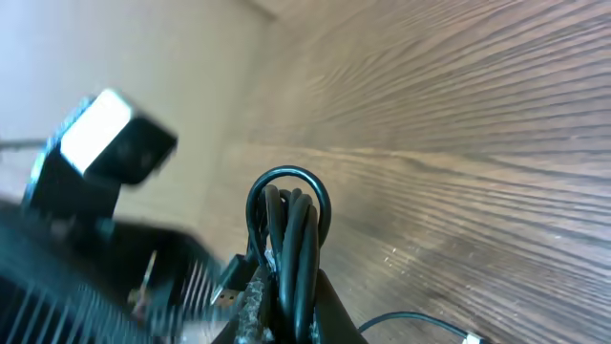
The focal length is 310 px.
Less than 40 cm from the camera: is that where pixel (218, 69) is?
no

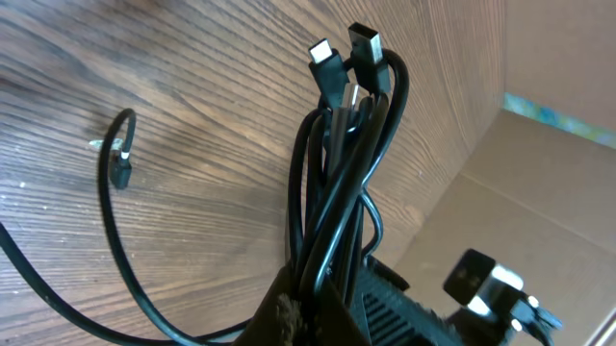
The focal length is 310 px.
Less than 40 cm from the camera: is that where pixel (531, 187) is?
no

